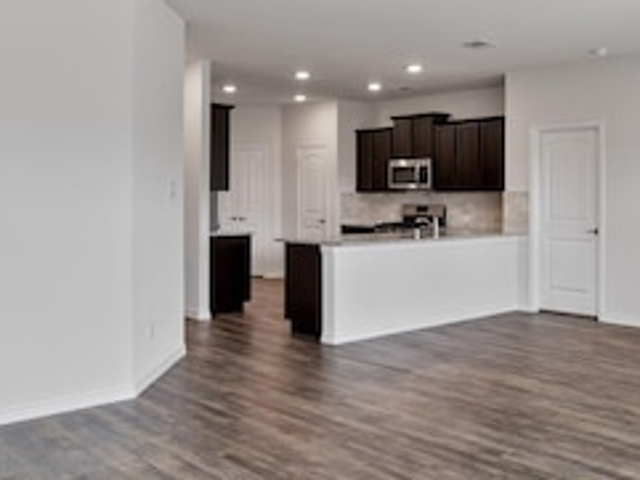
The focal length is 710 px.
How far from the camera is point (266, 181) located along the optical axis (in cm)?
1123

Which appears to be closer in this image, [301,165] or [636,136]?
[636,136]

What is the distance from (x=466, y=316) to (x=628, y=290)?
1.66m

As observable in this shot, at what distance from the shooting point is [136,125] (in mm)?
4693

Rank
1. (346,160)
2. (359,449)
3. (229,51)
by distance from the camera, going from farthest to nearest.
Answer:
(346,160) > (229,51) > (359,449)

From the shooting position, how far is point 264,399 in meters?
4.67

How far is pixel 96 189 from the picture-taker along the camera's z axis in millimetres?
4473

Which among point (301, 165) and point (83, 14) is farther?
point (301, 165)

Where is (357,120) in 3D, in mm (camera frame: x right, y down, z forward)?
(575, -1788, 10528)

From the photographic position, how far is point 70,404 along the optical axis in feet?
14.5

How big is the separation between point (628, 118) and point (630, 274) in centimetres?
159

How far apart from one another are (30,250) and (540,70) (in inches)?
225

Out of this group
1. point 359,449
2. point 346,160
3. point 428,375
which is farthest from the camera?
point 346,160

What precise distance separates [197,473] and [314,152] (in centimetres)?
771

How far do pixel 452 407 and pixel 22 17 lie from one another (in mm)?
3466

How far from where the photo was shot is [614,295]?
24.0ft

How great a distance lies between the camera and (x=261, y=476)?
3.40 m

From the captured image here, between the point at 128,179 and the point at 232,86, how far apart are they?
4.90 metres

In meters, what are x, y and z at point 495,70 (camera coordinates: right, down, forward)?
(1.98, -1.91, 7.87)

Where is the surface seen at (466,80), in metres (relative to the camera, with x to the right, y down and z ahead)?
(1.81, -1.97, 8.63)

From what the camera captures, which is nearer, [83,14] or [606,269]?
[83,14]

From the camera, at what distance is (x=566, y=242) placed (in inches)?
305

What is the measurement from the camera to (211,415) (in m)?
4.34
